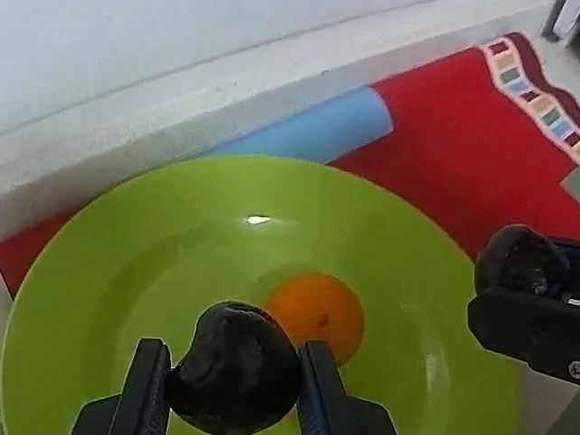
grip width for the dark round fruit (inches):
1.0
camera-nearest of the dark round fruit and the green plate:
dark round fruit
the orange z-depth (inches):
8.2
